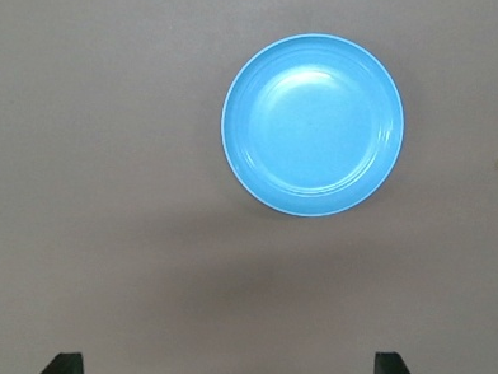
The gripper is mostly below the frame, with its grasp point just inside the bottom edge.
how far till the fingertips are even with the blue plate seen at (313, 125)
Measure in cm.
roughly 39.8 centimeters

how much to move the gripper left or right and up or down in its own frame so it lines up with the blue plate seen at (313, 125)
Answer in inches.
2.6 inches right and 3.4 inches up

